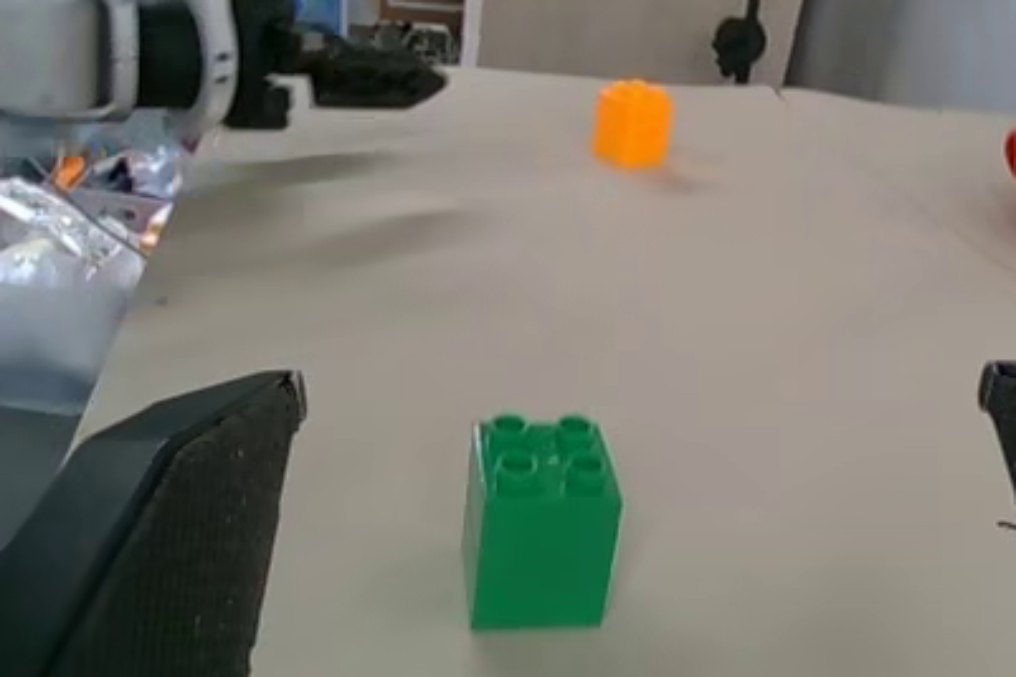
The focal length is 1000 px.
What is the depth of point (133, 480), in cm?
7.2
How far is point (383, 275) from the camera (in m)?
0.395
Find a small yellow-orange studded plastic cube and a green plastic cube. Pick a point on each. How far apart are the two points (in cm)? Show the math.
Small yellow-orange studded plastic cube: pixel (632, 110), depth ~ 55.3 cm
Green plastic cube: pixel (543, 485), depth ~ 22.4 cm
Offset in the image plane ~ 15.6 cm
Depth offset = 55.3 - 22.4 = 32.9 cm
Total distance = sqrt(offset in the image plane**2 + depth offset**2) = sqrt(15.6**2 + 32.9**2) = 36.4 cm
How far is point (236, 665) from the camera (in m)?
0.084
